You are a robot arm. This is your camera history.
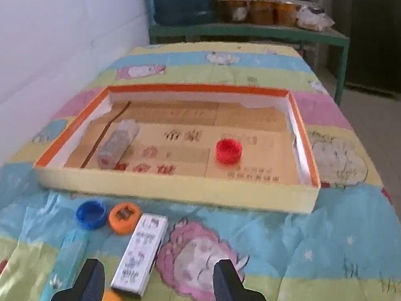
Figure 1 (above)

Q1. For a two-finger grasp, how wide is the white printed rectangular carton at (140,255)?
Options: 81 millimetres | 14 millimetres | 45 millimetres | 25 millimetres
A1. 25 millimetres

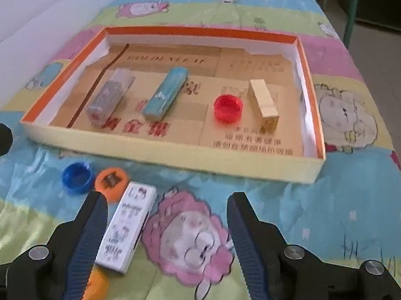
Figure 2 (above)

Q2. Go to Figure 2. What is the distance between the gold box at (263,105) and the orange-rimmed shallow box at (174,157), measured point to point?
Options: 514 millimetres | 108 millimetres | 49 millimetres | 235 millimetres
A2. 108 millimetres

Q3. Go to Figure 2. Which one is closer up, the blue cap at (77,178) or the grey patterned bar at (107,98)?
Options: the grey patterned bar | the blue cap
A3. the blue cap

